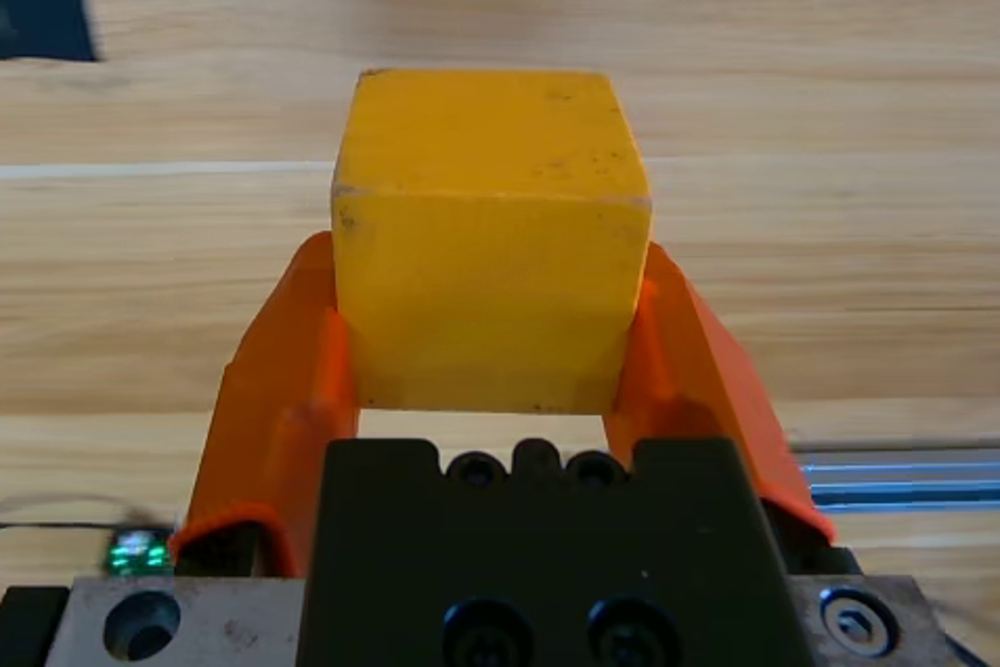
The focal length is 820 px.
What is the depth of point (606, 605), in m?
0.067
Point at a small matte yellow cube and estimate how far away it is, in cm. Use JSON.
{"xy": [491, 206], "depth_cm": 10.9}
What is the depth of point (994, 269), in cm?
23.3
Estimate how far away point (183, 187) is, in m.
0.210
